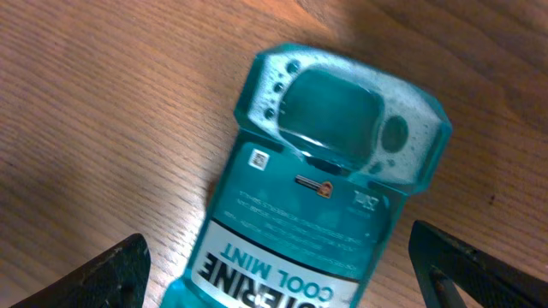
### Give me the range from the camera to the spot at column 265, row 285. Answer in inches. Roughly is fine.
I'd estimate 4 in.

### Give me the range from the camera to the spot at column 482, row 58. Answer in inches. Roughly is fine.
I'd estimate 5 in.

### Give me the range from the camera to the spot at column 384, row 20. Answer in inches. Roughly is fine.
I'd estimate 5 in.

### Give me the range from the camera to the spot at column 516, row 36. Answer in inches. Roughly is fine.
I'd estimate 5 in.

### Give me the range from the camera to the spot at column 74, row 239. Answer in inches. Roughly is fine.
I'd estimate 5 in.

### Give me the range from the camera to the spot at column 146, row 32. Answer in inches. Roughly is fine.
I'd estimate 5 in.

